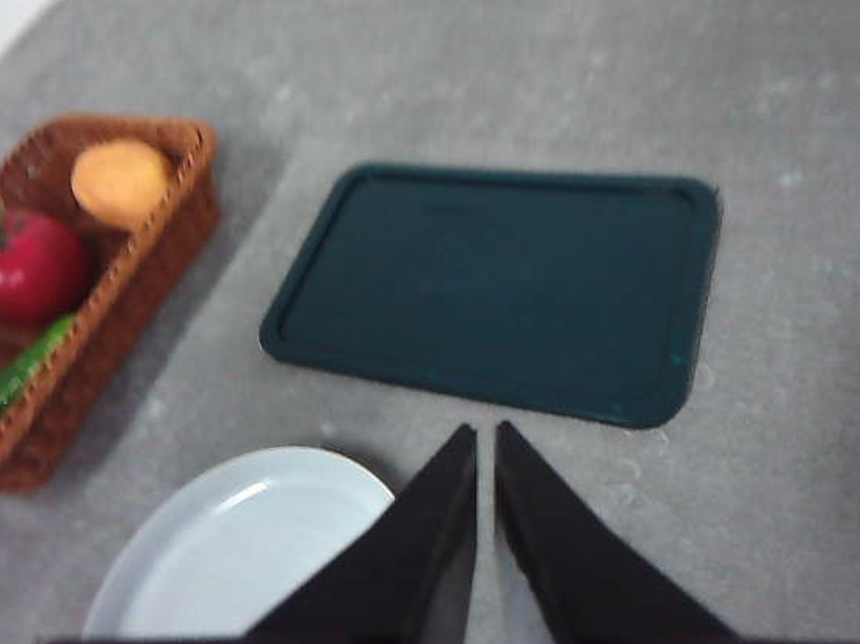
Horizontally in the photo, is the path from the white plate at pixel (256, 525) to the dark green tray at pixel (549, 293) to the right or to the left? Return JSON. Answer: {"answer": "right"}
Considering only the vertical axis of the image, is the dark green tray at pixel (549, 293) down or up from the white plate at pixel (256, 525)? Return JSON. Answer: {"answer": "up"}
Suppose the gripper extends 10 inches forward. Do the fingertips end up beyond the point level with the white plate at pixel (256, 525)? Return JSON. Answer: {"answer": true}
